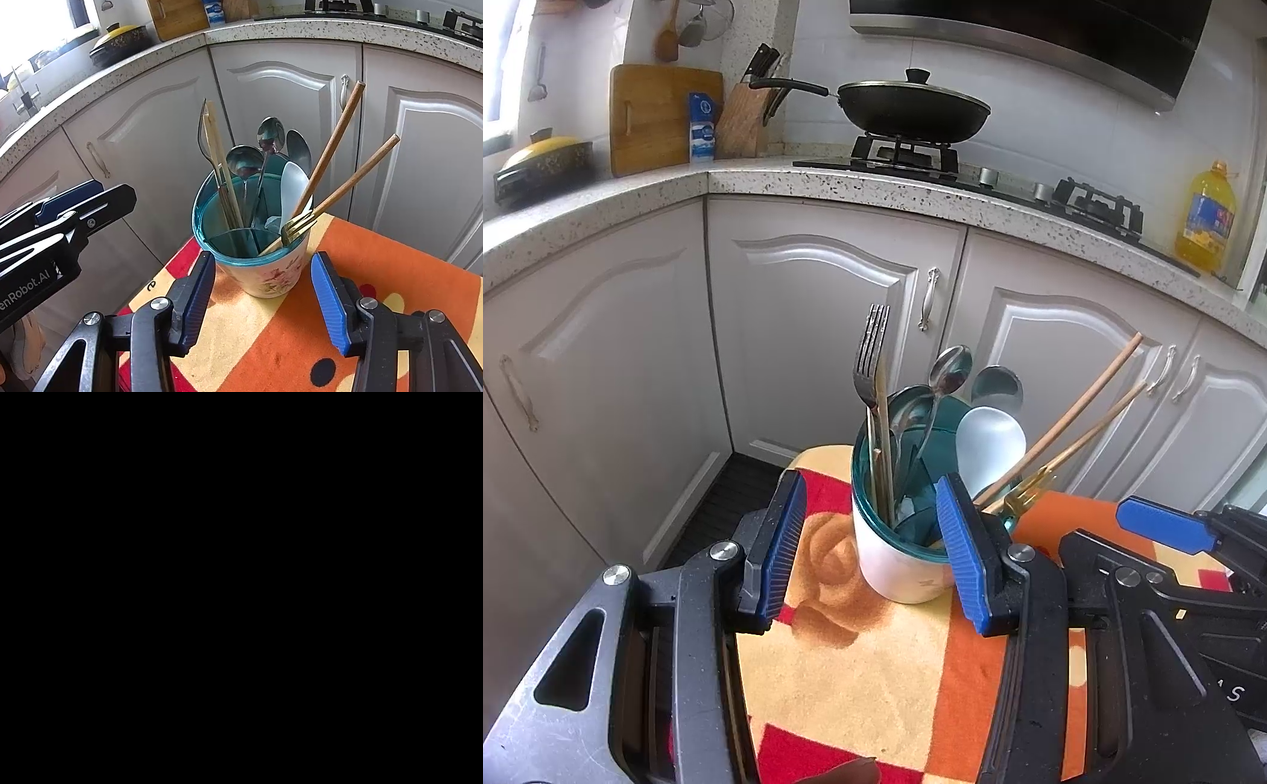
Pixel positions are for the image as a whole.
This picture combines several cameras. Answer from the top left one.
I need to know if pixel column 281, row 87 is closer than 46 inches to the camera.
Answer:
Yes.
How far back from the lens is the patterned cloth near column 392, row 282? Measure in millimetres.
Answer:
Approximately 247 millimetres.
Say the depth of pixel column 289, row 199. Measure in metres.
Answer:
Approximately 0.237 metres.
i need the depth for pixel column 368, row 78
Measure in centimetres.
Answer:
Approximately 39.4 centimetres.
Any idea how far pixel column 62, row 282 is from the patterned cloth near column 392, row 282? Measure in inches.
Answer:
Approximately 12.9 inches.
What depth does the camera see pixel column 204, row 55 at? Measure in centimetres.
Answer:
Approximately 61.9 centimetres.
